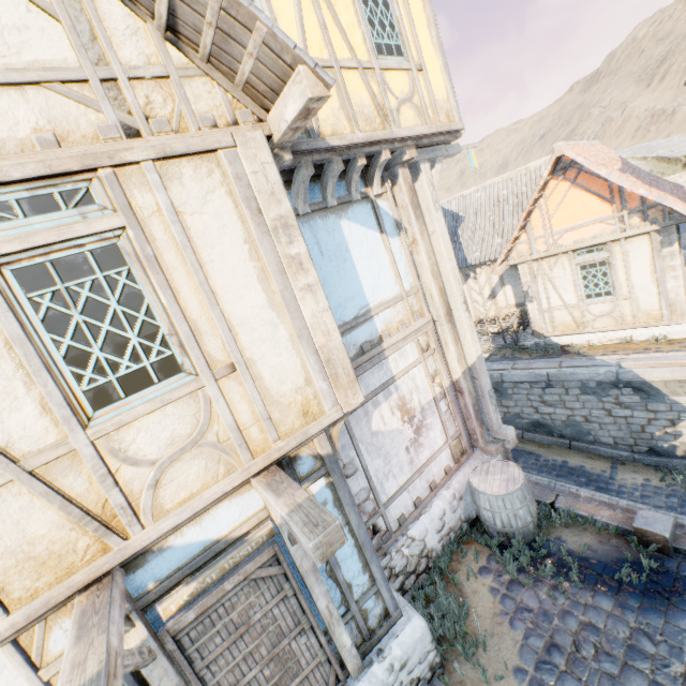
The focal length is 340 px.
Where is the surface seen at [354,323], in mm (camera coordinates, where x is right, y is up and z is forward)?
(176, 311, 5371)

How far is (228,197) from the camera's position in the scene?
10.4 ft

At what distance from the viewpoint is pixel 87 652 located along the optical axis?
81.3 inches

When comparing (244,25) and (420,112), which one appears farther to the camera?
(420,112)

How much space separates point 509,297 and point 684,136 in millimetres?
26546

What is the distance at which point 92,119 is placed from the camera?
2.81 m

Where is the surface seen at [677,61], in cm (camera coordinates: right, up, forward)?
(7117, 5978, 7288)

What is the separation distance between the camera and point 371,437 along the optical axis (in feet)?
18.3

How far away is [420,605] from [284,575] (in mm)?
3097

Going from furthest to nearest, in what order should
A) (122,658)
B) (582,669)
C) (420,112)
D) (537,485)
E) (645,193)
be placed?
1. (645,193)
2. (537,485)
3. (420,112)
4. (582,669)
5. (122,658)

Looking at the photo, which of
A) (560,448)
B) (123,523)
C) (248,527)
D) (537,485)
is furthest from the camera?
(560,448)

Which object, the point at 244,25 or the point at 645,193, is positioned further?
the point at 645,193

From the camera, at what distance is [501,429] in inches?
292

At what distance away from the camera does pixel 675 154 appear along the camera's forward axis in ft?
85.2

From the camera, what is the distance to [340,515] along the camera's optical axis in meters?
4.09

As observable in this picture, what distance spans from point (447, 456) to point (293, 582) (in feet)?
13.1

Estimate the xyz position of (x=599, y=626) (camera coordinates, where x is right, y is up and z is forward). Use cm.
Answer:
(339, -374, 453)

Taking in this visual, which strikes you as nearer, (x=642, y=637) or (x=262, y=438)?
(x=262, y=438)

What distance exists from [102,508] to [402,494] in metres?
4.57

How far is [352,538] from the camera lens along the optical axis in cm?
418

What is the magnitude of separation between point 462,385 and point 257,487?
479 centimetres

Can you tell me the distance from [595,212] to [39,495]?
13247mm

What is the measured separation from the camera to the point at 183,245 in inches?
116
